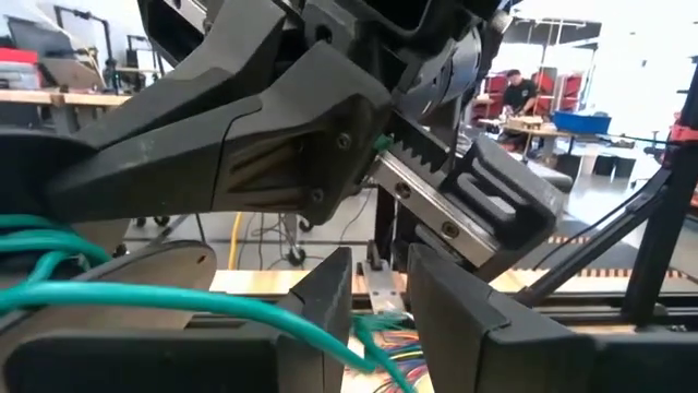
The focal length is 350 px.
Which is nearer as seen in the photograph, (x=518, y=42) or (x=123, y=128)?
(x=123, y=128)

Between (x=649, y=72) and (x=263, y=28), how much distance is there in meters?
5.23

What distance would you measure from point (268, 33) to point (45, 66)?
2766 millimetres

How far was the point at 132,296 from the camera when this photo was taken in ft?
0.20

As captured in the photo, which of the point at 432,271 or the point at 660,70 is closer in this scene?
the point at 432,271

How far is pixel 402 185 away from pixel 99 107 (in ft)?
7.67

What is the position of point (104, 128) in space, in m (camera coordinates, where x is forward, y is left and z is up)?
(0.081, 0.058, 0.017)

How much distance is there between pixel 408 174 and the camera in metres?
0.12

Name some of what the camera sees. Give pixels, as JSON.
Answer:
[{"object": "teal cord", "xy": [165, 297]}]

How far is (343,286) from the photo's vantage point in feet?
0.27

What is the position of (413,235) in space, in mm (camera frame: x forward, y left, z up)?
(142, -25, -14)

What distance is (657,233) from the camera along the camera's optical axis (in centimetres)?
53.4

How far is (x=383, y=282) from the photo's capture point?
2.067 feet

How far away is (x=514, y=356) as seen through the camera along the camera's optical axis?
53 mm

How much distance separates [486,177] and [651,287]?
0.65 metres

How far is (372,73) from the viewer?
0.12 metres

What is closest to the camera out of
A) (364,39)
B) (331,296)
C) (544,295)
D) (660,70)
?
(331,296)

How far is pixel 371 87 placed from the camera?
0.10m
